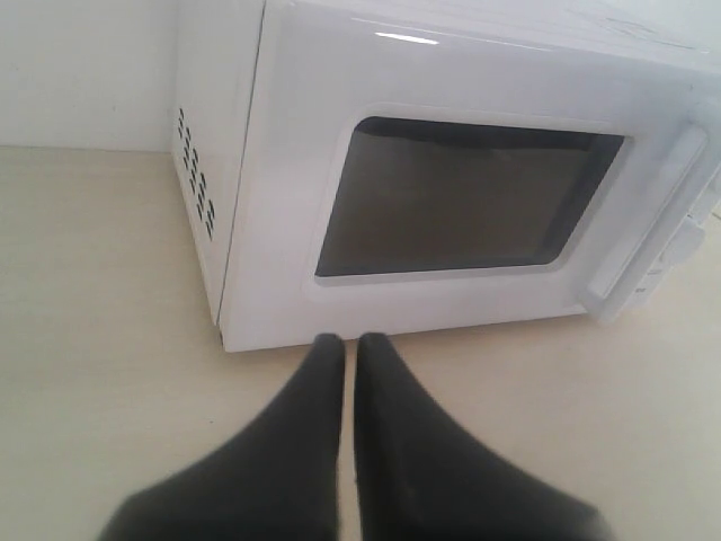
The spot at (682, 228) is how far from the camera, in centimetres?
About 46.3 centimetres.
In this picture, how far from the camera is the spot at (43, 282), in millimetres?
About 408 millimetres.
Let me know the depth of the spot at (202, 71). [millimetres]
About 410 millimetres.
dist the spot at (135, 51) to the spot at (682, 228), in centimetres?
About 51.1 centimetres.
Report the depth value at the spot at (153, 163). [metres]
About 0.571 metres.
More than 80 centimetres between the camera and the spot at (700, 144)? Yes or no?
No.
